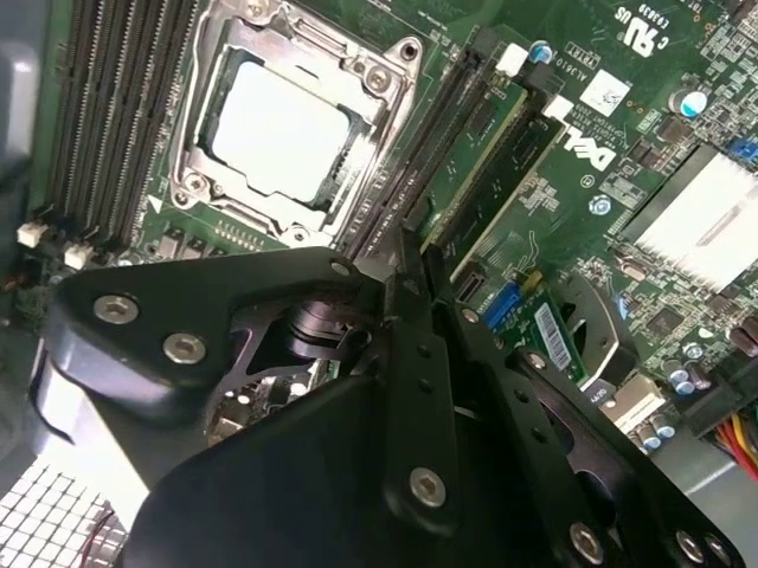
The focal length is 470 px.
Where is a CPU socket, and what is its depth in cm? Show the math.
Position in the image: (278, 126)
Edge pixels: (185, 96), (386, 151)
Span in the image = √((386 - 185)² + (151 - 96)²) = 208 px
True span ≈ 7.7 cm
Distance = focal length · true span / span in the image = 470 · 7.7 / 208 = 17.4 cm
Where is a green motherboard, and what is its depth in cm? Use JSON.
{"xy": [557, 225], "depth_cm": 18.8}
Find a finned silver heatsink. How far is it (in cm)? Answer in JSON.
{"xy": [698, 213], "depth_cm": 17.1}
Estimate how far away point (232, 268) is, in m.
0.098
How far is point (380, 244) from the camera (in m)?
0.195
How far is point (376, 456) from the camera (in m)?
0.070
